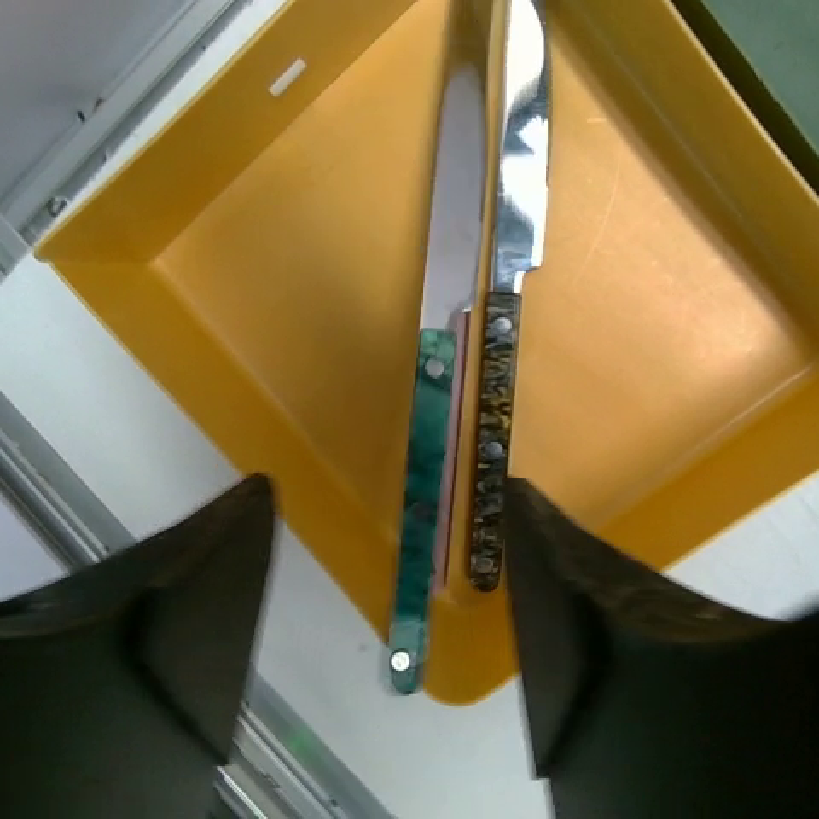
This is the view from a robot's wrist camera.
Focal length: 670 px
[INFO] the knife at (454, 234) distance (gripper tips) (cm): 12.4
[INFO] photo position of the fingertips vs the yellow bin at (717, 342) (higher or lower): lower
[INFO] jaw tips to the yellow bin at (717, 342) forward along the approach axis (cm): 9.1
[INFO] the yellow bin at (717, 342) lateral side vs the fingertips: right
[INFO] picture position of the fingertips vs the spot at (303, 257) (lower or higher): lower
